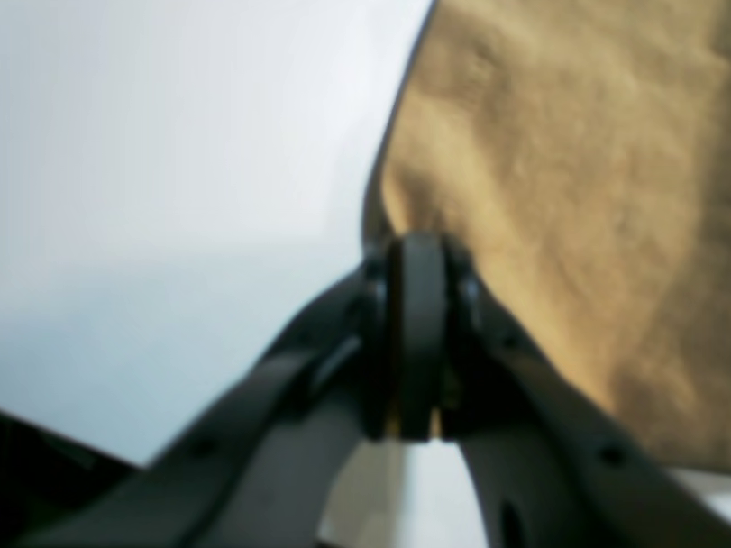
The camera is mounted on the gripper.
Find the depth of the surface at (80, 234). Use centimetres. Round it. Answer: The camera is 11 cm from the surface at (80, 234).
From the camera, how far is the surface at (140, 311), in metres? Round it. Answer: I'd say 0.11 m.
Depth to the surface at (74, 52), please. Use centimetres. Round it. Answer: The camera is 11 cm from the surface at (74, 52).
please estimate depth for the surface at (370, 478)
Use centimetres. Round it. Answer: 12 cm.
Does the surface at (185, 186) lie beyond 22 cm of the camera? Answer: no
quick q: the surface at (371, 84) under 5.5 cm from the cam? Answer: no
